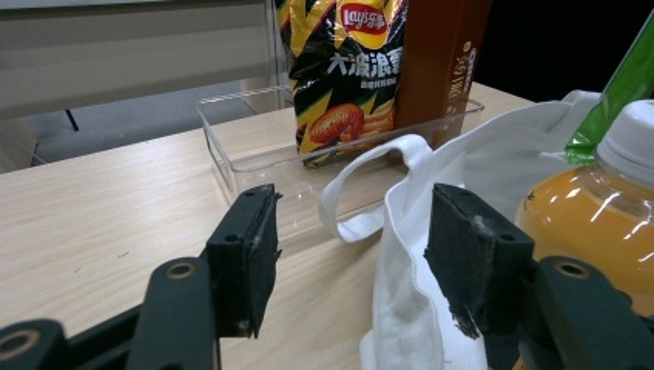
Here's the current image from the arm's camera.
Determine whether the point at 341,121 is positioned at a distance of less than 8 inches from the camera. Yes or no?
no
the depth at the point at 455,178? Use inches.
9.1
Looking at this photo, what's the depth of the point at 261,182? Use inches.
9.7
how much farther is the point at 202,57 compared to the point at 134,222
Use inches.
43.7
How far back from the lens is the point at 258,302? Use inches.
3.3
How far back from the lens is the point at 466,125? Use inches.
13.5
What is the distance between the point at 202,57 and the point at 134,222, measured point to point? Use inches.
51.1
